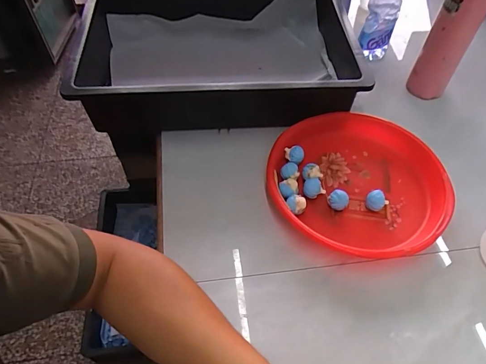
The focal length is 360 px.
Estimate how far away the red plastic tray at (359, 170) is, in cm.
52.6
